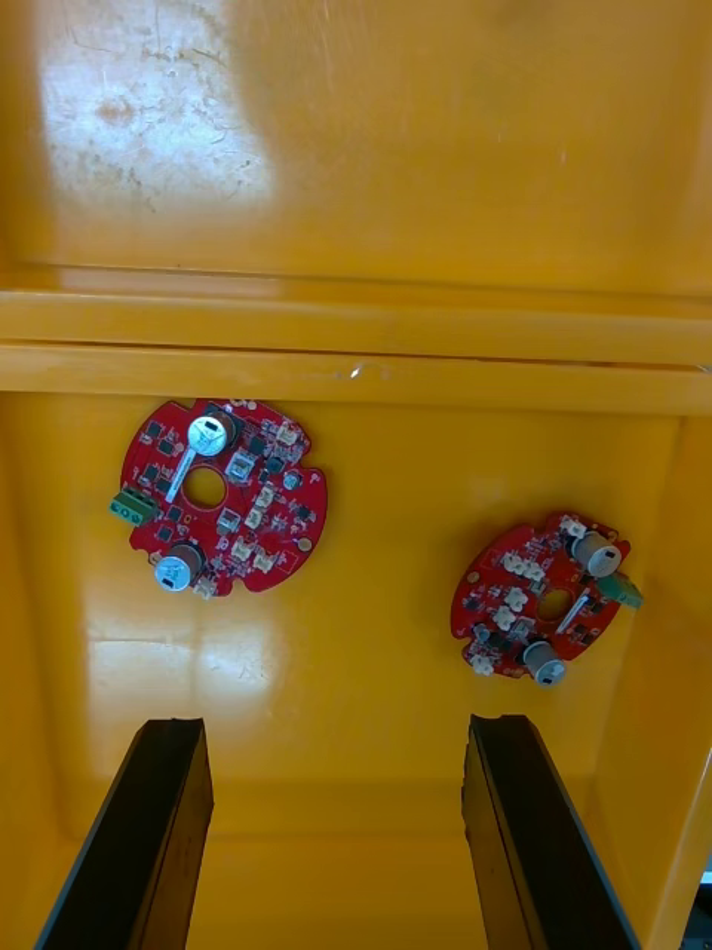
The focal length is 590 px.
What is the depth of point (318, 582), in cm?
28.0
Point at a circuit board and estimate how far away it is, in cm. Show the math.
Location: (267, 515)
Edge pixels: (135, 437), (312, 549)
Apparent size = √((312 − 135)² + (549 − 437)²) = 209 px
Actual size ≈ 9.1 cm
Distance from the camera = focal length × actual size / apparent size = 590 × 9.1 / 209 = 25.7 cm
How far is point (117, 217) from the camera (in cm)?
22.5
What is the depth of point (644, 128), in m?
0.22
